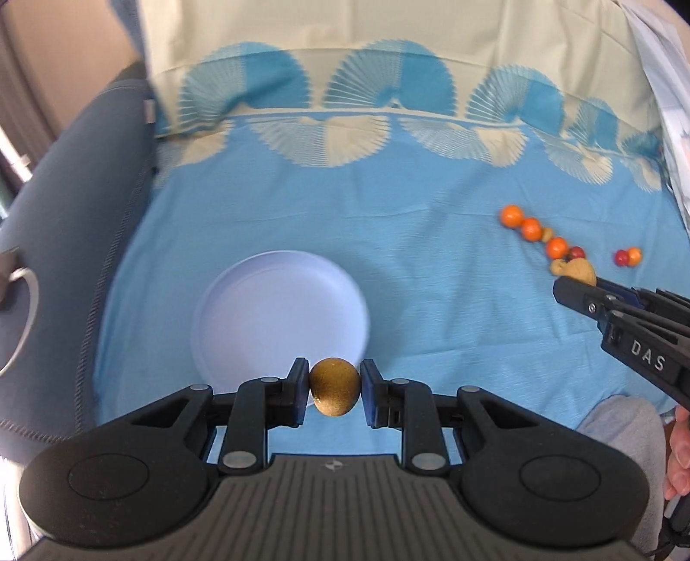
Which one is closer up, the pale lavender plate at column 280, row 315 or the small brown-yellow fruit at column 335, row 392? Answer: the small brown-yellow fruit
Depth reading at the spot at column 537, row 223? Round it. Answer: around 0.42 metres
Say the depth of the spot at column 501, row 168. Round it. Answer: around 0.50 metres
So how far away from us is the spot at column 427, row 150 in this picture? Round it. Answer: around 0.52 metres
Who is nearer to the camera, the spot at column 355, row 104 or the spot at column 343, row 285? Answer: the spot at column 343, row 285
